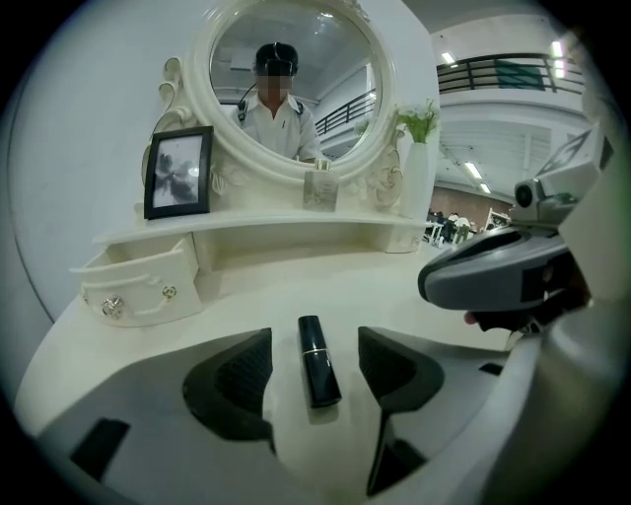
(1) For this image, is pixel [401, 187] less than 0.2 m away from the camera? Answer yes or no.
Solution: no
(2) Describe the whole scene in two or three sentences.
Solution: A white vanity table with an ornate round mirror stands in a large indoor space, with a framed picture, a small bottle and a vase of greenery on its shelf. A small dark tube lies on the tabletop between the jaws of a gripper, and a drawer on the left is pulled open. The mirror reflects a person in a white shirt wearing dark headgear, and another gray gripper device is visible on the right.
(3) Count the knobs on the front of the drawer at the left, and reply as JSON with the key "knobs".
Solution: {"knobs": 2}
(4) Compute the depth of the lipstick @ [318, 360] in camera coordinates. (Unit: m) Number only.
Solution: 0.112
(5) Depth estimate for pixel [249, 200], please. (Unit: m) Number only.
Solution: 0.286
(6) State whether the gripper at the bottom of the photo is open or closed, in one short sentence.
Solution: The gripper is open.
(7) From this vantage point, how far off is pixel [372, 354] in m? Number only.
Solution: 0.070
